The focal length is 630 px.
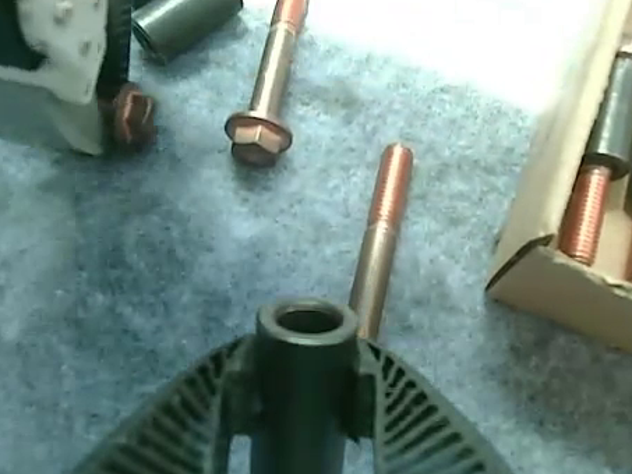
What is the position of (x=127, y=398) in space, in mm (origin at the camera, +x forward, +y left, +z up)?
(172, 51, -43)

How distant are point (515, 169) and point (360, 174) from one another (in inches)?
1.90

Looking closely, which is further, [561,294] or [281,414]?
[561,294]

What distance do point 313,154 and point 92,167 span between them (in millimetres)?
67

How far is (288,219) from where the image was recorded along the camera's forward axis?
0.619 ft

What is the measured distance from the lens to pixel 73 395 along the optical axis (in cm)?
17.2

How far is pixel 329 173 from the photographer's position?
19.4cm

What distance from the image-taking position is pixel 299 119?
7.87 inches

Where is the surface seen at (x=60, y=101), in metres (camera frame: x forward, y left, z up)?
(0.140, 0.056, 0.030)

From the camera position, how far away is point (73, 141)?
0.533 feet

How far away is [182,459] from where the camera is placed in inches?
3.60

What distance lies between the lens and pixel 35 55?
0.117 meters

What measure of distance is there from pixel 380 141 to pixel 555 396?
9.1 centimetres

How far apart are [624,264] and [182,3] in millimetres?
155

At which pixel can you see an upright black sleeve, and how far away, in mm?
(300,396), 113 mm

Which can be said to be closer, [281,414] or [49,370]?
[281,414]

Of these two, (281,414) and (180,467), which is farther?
(281,414)

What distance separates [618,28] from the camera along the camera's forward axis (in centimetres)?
15.0
